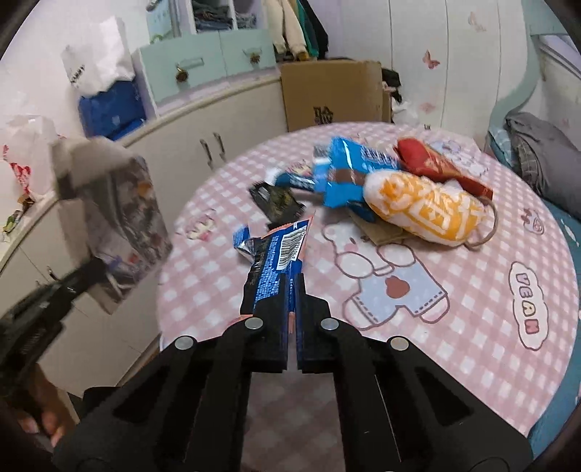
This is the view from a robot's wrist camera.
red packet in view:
Yes
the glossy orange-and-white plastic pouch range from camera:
0.15 meters
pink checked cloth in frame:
Yes
